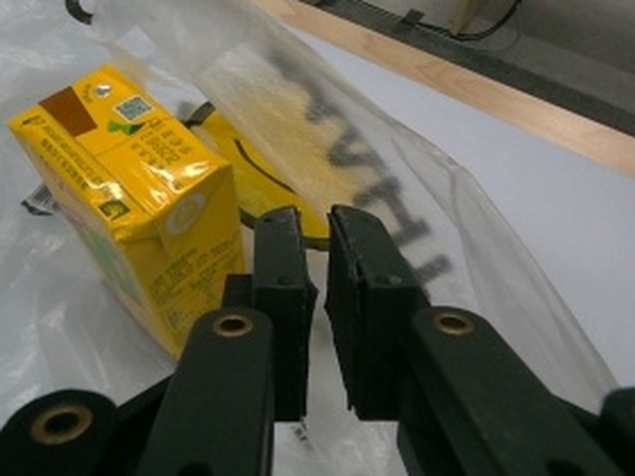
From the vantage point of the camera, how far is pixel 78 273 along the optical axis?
0.776 ft

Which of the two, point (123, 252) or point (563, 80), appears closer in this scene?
point (123, 252)

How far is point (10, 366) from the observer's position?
0.691 feet

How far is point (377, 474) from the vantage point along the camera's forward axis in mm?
192

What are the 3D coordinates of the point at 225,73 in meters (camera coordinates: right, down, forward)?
(-0.045, -0.080, 0.236)

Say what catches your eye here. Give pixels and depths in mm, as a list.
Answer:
- yellow carton (128, 189): 133 mm

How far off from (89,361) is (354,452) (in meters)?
0.12

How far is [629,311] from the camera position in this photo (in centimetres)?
24.7

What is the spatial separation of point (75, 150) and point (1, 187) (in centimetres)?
16.1

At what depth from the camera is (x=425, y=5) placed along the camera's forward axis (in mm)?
1573

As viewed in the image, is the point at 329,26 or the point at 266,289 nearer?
the point at 266,289

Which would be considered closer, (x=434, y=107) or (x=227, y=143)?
(x=227, y=143)

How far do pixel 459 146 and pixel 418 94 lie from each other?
0.164 ft

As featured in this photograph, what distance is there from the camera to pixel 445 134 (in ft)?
1.01

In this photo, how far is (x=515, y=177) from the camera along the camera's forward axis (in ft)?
0.95

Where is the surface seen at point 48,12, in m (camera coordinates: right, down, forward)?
(-0.197, -0.166, 0.345)

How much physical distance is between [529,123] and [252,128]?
0.21 meters

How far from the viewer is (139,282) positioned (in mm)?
145
